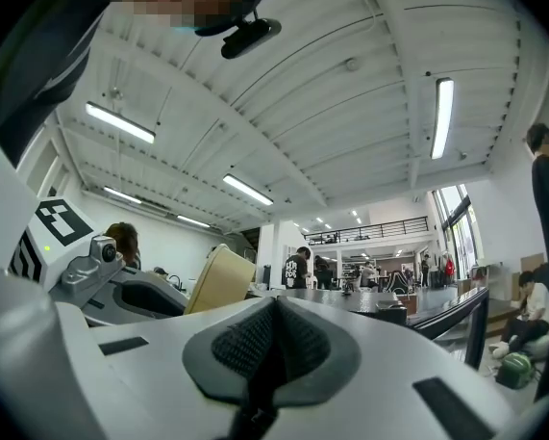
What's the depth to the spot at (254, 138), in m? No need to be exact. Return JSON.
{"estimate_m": 1.94}
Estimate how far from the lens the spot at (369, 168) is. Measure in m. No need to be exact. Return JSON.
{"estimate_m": 2.42}
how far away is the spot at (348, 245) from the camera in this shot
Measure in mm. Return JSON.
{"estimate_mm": 4261}
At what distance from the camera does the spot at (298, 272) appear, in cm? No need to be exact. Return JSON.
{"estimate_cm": 212}
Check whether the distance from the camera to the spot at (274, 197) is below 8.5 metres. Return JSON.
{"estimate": true}
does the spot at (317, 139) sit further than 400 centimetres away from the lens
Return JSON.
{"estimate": false}
